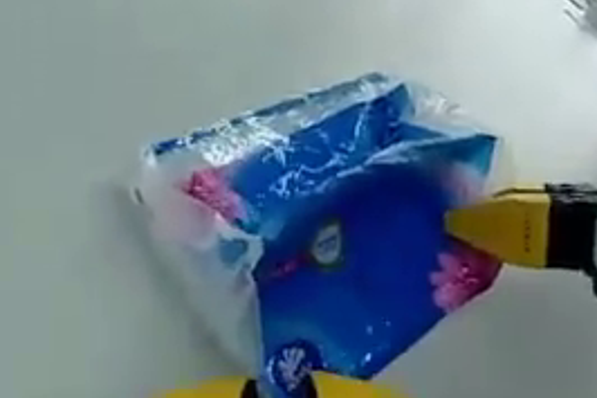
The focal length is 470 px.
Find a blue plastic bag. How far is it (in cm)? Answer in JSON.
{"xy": [297, 212], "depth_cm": 14.7}
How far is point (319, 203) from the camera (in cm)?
15.6
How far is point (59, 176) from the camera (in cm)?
15.3
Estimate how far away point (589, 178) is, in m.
0.338
